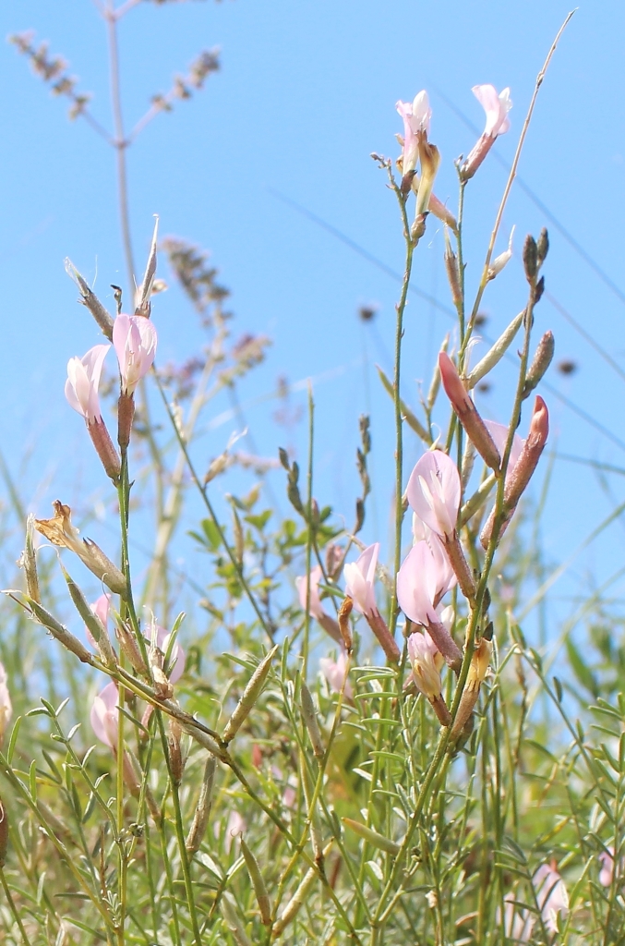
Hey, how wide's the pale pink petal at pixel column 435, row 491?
9 millimetres
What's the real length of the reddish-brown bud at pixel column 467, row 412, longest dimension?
20 millimetres
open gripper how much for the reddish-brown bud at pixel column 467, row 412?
3 millimetres
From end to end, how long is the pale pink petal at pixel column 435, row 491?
14 millimetres
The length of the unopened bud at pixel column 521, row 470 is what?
25 millimetres
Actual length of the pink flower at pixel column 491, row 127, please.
19 millimetres
